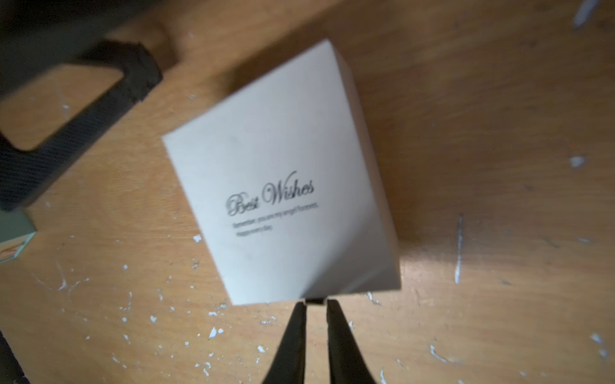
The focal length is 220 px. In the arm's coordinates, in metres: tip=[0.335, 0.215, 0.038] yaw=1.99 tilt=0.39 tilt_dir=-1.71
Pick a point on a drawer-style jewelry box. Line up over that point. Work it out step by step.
Drawer-style jewelry box: at (282, 172)
Where the gripper would land: (328, 271)
Error right in the picture ≈ -0.010 m
Error up in the picture ≈ 0.059 m
Picture right, in the arm's axes = (cos(yaw), sin(yaw)) = (cos(1.99), sin(1.99)) = (-0.407, 0.913)
Picture up, in the arm's axes = (-sin(yaw), cos(yaw)) = (-0.913, -0.407)
Move = error right · picture right + error up · picture up = -0.010 · (-0.407, 0.913) + 0.059 · (-0.913, -0.407) = (-0.050, -0.033) m
Goal = tip + move = (0.335, 0.215) + (-0.050, -0.033) = (0.285, 0.182) m
Distance to move = √((-0.050)² + (-0.033)²) = 0.060 m
Lined up before the move (within 0.02 m)? 0.060 ≥ 0.02, so no
